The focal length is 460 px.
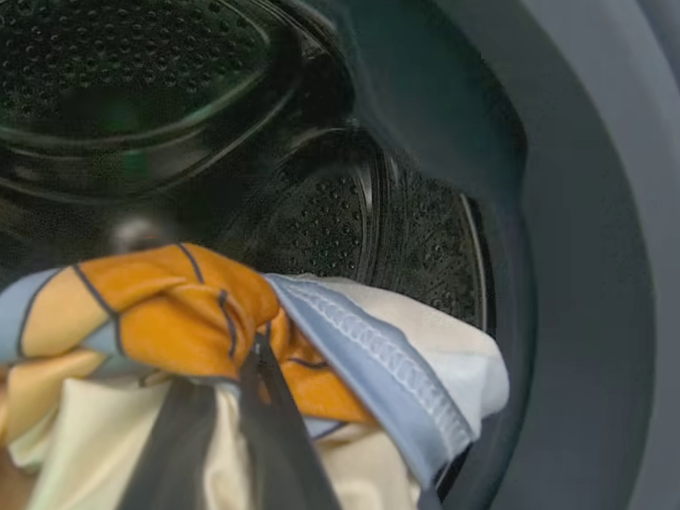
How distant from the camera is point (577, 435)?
0.15 metres

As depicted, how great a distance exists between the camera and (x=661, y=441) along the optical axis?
0.398 feet

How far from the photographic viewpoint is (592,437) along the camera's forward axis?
141mm

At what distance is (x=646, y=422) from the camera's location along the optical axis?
12.2cm

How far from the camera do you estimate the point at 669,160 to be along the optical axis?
0.09 meters

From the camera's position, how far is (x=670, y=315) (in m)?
0.11

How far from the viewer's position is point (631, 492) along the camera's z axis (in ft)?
0.43

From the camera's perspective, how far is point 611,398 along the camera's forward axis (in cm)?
13.2

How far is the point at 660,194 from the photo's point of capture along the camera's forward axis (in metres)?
0.10
